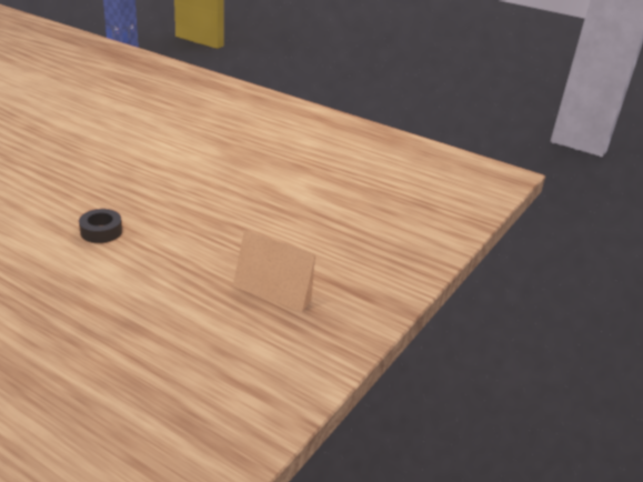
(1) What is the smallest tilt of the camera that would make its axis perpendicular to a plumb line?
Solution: 33 deg
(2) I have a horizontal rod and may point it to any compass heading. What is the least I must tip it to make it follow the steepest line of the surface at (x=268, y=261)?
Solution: 70 deg
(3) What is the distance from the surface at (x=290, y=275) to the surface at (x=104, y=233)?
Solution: 24.9 centimeters
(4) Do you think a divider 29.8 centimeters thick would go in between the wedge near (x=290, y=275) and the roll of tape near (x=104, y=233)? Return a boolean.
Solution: False
